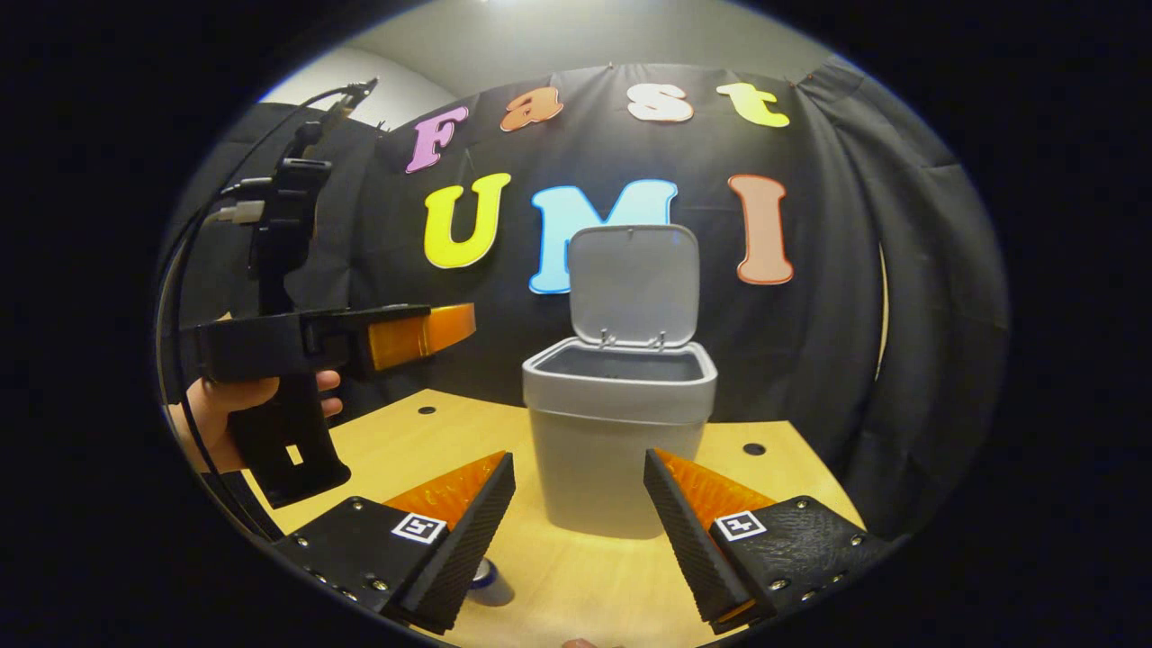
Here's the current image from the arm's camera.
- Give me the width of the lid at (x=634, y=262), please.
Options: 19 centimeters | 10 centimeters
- 19 centimeters
